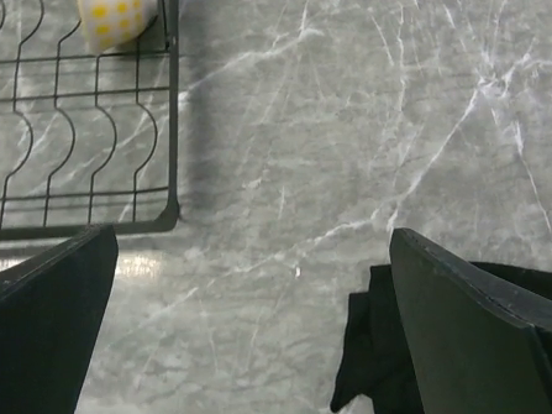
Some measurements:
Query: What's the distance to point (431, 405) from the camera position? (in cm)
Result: I'd estimate 11.8 cm.
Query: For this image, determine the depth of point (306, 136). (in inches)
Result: Around 17.1 in.
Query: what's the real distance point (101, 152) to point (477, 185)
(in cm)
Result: Somewhere around 33.2 cm.
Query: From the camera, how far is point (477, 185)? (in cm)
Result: That's 42.9 cm.
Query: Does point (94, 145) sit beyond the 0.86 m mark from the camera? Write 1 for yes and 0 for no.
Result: 0
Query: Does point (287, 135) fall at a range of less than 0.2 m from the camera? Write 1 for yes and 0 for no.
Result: 0
